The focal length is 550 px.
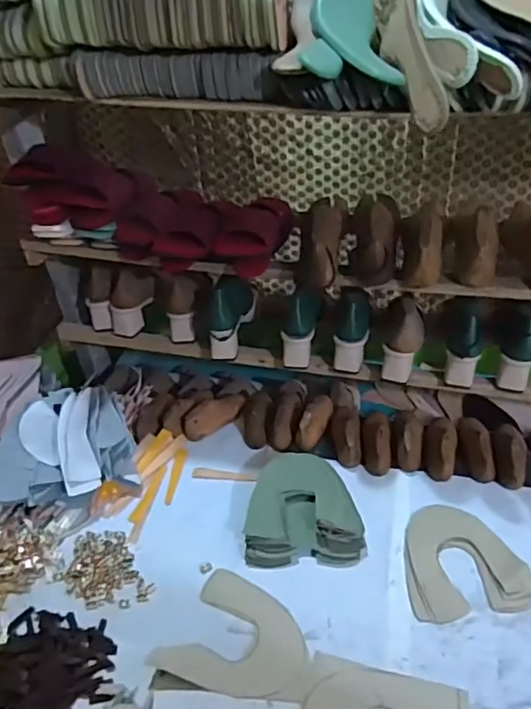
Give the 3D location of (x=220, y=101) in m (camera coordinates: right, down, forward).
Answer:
(-0.063, -0.354, 0.769)

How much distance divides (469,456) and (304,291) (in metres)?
0.394

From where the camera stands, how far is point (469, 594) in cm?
75.7

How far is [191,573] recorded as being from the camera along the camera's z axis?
803 mm

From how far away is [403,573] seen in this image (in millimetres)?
786

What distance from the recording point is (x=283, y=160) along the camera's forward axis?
1.149 metres

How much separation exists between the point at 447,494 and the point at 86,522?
1.910 feet

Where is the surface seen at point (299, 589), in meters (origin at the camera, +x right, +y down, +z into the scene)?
(0.048, 0.331, 0.772)

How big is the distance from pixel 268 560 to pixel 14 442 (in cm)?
46.0

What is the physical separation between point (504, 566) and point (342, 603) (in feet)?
0.785

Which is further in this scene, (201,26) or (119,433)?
(119,433)

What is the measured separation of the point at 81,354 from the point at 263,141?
0.630 metres

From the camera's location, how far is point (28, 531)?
86.5 cm

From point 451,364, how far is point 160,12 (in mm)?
673

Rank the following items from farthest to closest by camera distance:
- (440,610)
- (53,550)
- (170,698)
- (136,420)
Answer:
1. (136,420)
2. (53,550)
3. (440,610)
4. (170,698)

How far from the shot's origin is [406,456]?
92.2 cm

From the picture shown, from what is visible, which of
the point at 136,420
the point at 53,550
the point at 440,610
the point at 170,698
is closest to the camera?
the point at 170,698

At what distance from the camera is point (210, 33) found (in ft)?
2.266

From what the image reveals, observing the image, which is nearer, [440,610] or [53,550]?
[440,610]

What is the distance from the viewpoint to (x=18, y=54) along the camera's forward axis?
2.606 feet

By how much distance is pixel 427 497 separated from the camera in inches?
34.80

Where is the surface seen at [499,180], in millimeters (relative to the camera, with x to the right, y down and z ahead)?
(453, -336, 1061)

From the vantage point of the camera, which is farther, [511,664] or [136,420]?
[136,420]
